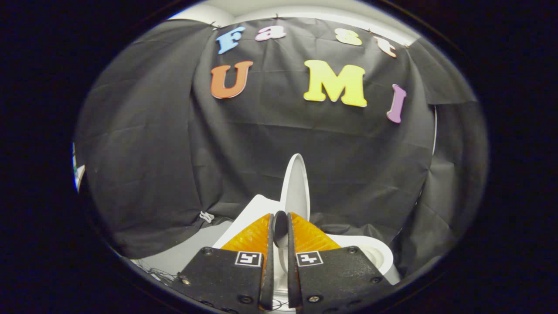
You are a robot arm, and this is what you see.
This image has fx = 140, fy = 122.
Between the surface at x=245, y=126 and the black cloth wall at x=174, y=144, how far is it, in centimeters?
54.0
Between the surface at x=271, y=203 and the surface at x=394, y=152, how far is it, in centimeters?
90.7
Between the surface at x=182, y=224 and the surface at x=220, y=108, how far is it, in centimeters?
127.9
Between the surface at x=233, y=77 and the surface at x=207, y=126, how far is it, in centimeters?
43.5
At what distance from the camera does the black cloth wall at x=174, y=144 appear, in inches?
29.6
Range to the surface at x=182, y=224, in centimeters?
95.6
